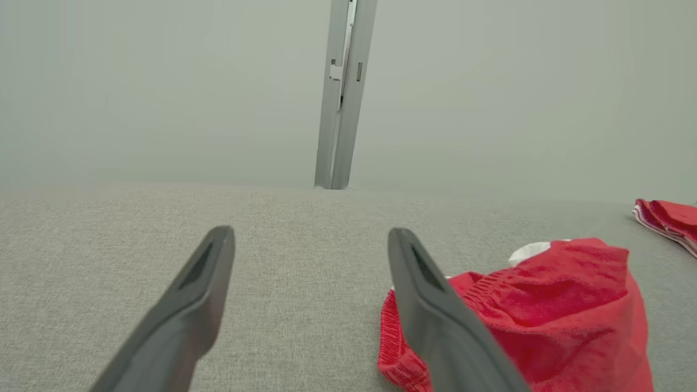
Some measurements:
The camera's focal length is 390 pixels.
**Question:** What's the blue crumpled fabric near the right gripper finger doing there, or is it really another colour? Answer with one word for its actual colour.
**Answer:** Red

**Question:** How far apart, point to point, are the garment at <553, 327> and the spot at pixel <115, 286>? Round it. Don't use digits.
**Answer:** thirty centimetres

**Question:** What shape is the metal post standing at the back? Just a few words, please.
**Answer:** Long, straight and narrow

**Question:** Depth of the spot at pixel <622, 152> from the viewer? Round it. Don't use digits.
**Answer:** ninety-eight centimetres

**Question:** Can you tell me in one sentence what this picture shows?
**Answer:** Two dark gripper fingers reach over a grey fabric-like surface with crumpled red cloth on the right and a metal post against a pale wall behind.

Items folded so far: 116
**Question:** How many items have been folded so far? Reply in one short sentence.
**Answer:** So far, 116 items have been folded.

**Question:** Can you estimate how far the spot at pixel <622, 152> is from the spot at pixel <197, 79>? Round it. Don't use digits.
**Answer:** ninety-seven centimetres

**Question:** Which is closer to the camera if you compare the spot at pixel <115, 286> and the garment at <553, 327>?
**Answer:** the garment at <553, 327>

